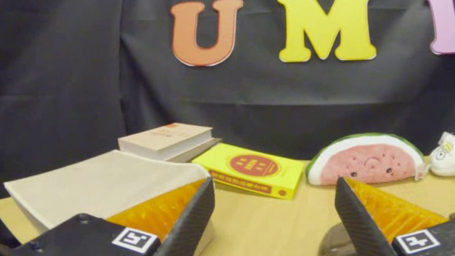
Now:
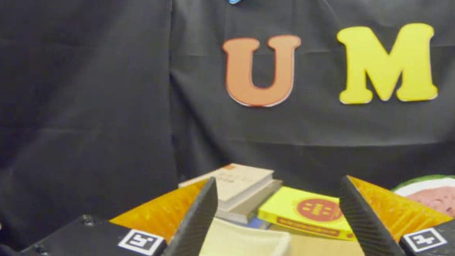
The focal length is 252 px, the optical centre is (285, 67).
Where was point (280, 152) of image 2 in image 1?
[221, 111]
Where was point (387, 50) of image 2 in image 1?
[325, 10]
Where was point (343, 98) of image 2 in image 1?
[283, 57]
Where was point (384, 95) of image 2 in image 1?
[322, 54]
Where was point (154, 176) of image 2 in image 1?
[102, 137]
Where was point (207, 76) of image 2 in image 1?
[155, 39]
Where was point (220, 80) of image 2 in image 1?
[167, 42]
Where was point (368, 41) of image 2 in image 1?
[307, 2]
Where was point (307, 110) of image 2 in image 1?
[247, 69]
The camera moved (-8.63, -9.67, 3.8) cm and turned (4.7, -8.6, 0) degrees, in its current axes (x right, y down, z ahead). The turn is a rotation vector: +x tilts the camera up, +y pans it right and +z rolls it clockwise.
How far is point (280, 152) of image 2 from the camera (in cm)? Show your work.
Match in image 1: (221, 111)
Lens distortion: too large to triangulate
Depth ≈ 92.2 cm
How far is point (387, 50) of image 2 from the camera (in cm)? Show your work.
Match in image 1: (325, 10)
Lens distortion: too large to triangulate
Depth ≈ 87.4 cm
